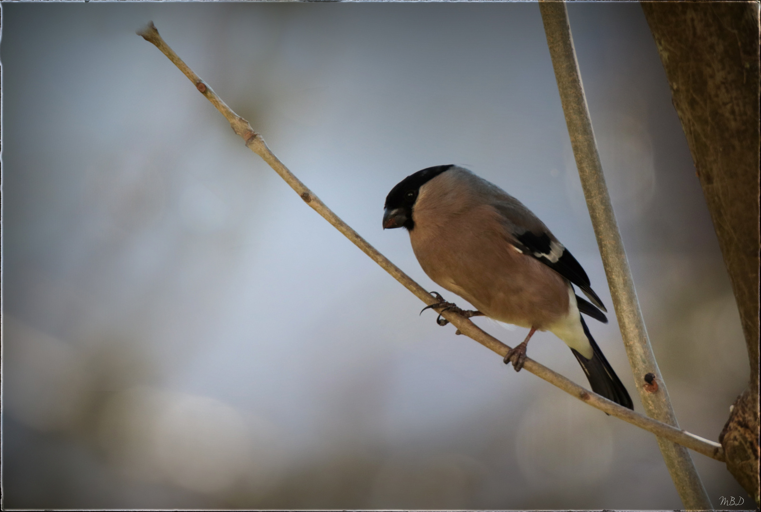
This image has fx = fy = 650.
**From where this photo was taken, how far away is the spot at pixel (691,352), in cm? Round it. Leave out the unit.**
35

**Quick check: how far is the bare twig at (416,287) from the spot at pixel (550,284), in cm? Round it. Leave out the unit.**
7

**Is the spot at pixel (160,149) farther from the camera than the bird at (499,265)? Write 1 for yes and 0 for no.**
1

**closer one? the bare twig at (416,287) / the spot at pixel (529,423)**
bare twig at (416,287)

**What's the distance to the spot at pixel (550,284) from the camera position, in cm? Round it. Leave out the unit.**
30

